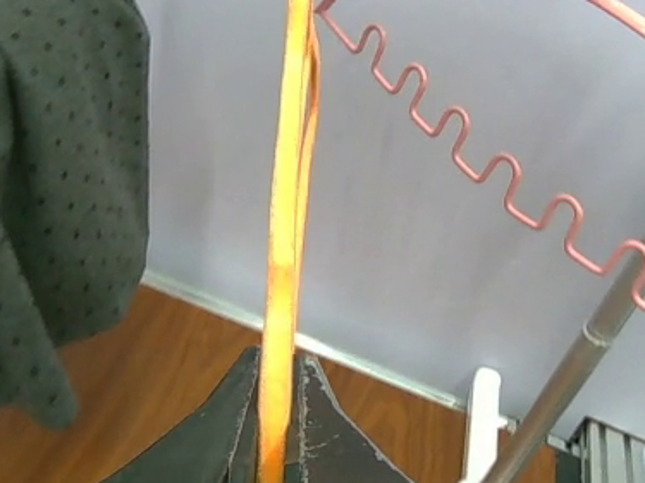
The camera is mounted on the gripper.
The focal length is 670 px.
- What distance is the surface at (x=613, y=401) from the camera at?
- 75.4 cm
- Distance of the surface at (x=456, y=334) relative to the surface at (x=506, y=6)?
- 36.5 cm
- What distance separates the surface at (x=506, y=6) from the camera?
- 57.0 cm
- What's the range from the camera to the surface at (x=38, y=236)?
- 41.9 cm
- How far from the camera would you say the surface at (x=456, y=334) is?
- 76.9 cm
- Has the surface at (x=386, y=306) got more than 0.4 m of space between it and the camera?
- Yes
